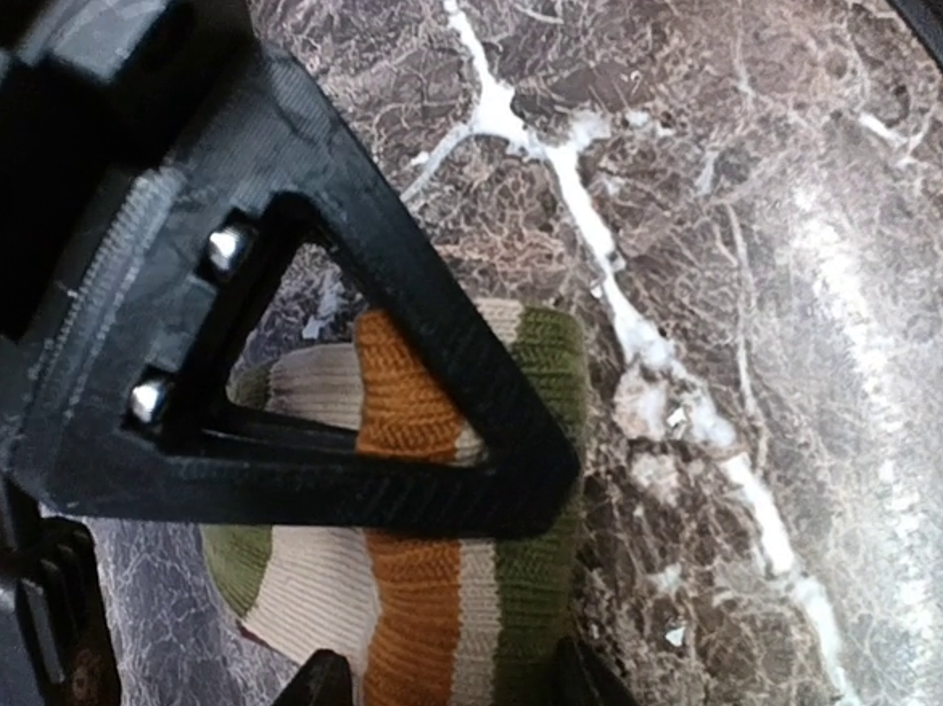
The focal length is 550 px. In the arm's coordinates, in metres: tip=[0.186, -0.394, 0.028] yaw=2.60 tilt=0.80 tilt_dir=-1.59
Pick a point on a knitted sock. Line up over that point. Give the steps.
Knitted sock: pixel (461, 640)
Going straight down, the gripper lands at: (451, 670)
Error right in the picture ≈ 0.007 m
Error up in the picture ≈ 0.009 m
Picture right, in the arm's axes = (cos(yaw), sin(yaw)) = (cos(2.60), sin(2.60)) = (-0.857, 0.516)
Picture up, in the arm's axes = (-sin(yaw), cos(yaw)) = (-0.516, -0.857)
Move = error right * picture right + error up * picture up = 0.007 * (-0.857, 0.516) + 0.009 * (-0.516, -0.857) = (-0.011, -0.004) m
New position = tip + move = (0.186, -0.394) + (-0.011, -0.004) = (0.175, -0.398) m
Length of the move = sqrt((-0.011)^2 + (-0.004)^2) = 0.012 m
Lined up before the move (within 0.02 m)? 0.012 < 0.02, so yes
